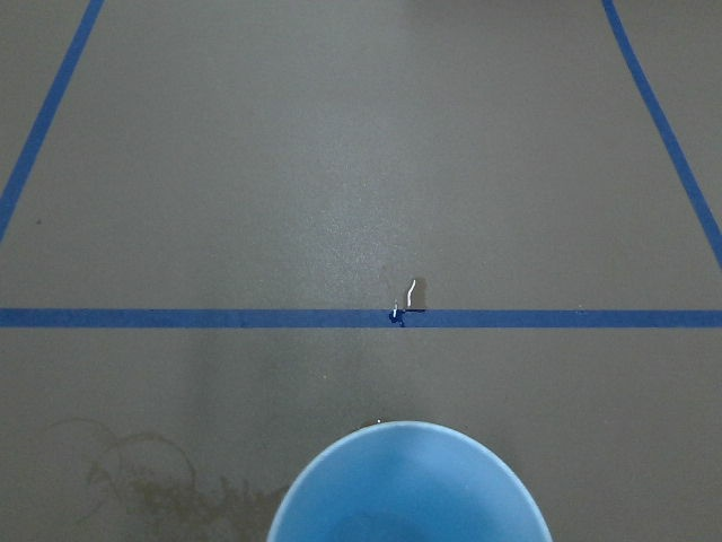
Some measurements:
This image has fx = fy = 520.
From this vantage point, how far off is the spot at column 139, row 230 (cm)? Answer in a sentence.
The depth of the spot at column 139, row 230 is 28.0 cm.
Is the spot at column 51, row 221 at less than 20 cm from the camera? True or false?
false
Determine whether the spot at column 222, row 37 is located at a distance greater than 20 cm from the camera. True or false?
true
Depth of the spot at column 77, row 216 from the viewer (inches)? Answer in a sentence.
The camera is separated from the spot at column 77, row 216 by 11.1 in.
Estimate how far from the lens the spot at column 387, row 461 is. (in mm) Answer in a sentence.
In this image, the depth of the spot at column 387, row 461 is roughly 166 mm.
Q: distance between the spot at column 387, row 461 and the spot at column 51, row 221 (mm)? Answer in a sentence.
The vector from the spot at column 387, row 461 to the spot at column 51, row 221 has a length of 225 mm.
